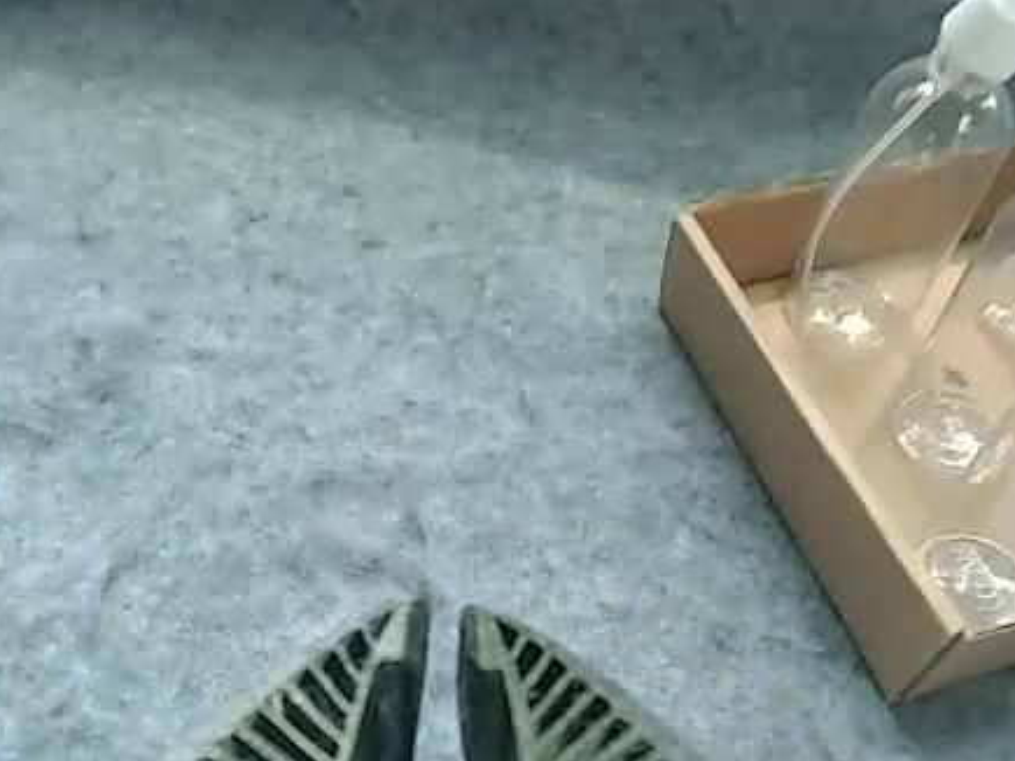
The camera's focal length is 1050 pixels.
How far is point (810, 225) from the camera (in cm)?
35.4
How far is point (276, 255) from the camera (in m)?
0.358
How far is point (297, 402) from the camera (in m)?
0.322
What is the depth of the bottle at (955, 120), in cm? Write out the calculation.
Physical size ≈ 3.9 cm
Endpoints: (882, 77), (1007, 151)
Size in the image = √((1007 − 882)² + (151 − 77)²) = 145 px
Distance from the camera = focal length × physical size / size in the image = 1050 × 3.9 / 145 = 28.2 cm
